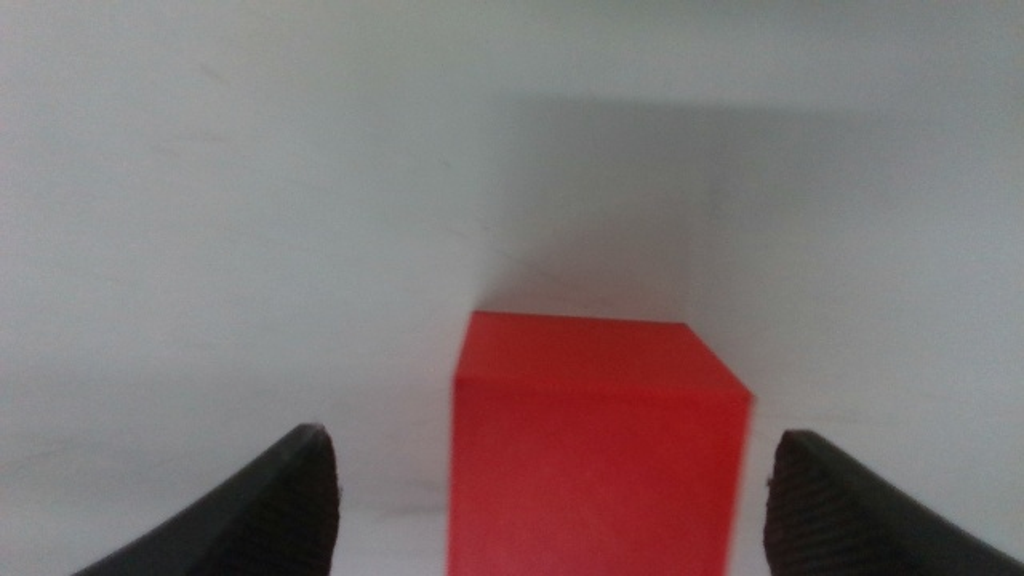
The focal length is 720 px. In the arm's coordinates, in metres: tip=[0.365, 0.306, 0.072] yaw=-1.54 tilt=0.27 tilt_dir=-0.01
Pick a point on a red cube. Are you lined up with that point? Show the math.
Red cube: pixel (600, 440)
Where the gripper would land: (546, 487)
Offset right in the image ≈ 0.008 m
Offset up in the image ≈ 0.009 m
Image right, in the arm's axes = (cos(yaw), sin(yaw)) = (cos(-1.54), sin(-1.54)) = (0.031, -1.000)
Image up, in the arm's axes = (-sin(yaw), cos(yaw)) = (1.000, 0.031)
Move = offset right · image right + offset up · image up = 0.008 · (0.031, -1.000) + 0.009 · (1.000, 0.031) = (0.009, -0.008) m
New position = tip + move = (0.365, 0.306) + (0.009, -0.008) = (0.374, 0.298) m
Distance to move = √(0.009² + (-0.008)²) = 0.012 m
Lined up (within 0.02 m)? 0.012 < 0.02, so yes
